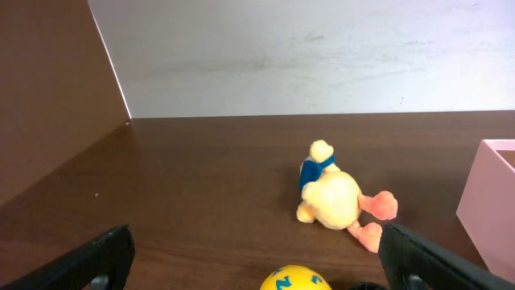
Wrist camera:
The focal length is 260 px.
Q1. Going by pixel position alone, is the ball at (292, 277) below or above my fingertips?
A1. below

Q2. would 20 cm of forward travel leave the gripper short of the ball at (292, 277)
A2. no

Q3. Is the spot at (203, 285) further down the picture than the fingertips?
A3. yes

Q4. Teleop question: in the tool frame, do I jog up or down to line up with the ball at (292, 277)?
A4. down

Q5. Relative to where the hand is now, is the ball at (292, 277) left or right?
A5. right

